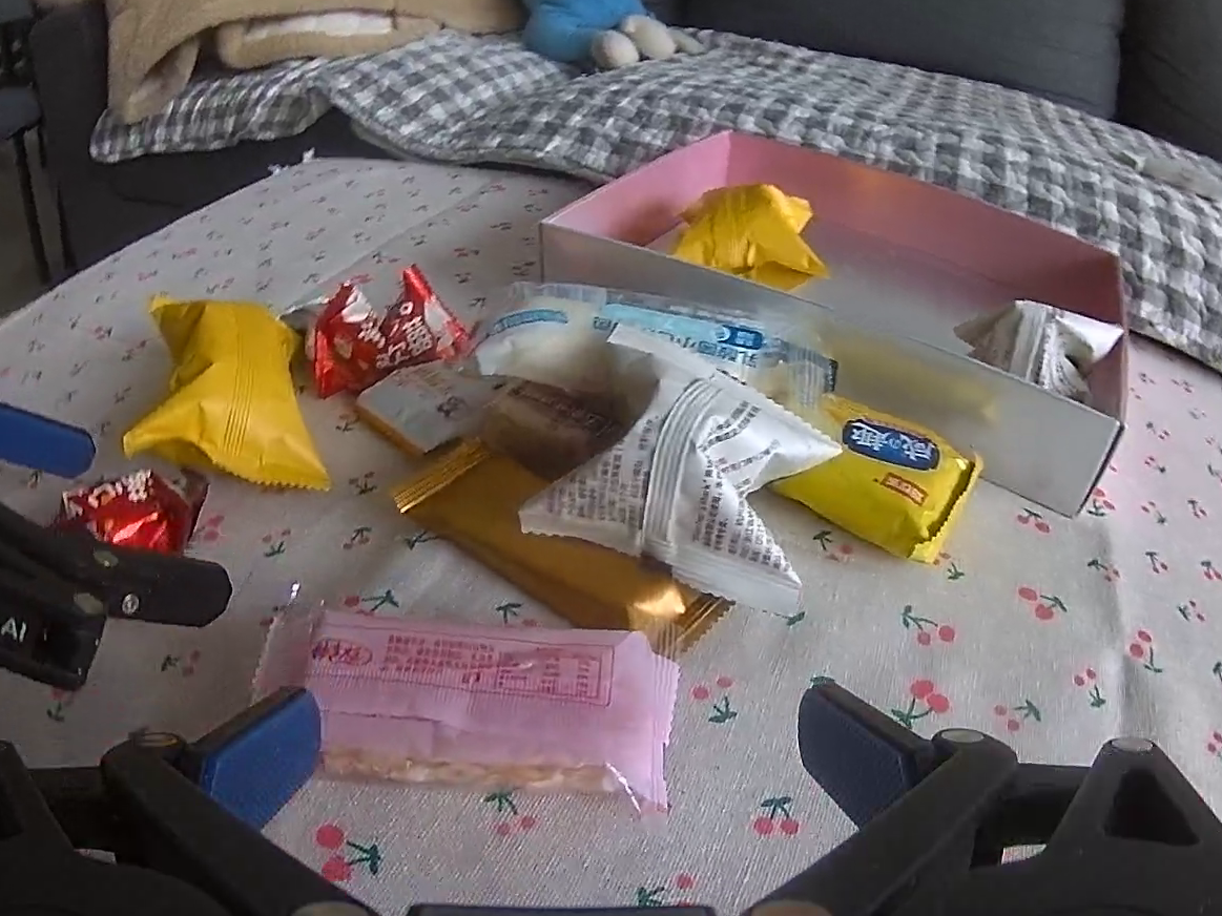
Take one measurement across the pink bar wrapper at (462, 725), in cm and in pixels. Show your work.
Actual size ≈ 3.6 cm
Edges: (456, 783), (473, 626)
Apparent size = √((473 − 456)² + (783 − 626)²) = 158 px
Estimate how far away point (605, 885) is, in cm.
15.8
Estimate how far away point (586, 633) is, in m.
0.181
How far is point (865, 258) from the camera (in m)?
0.401
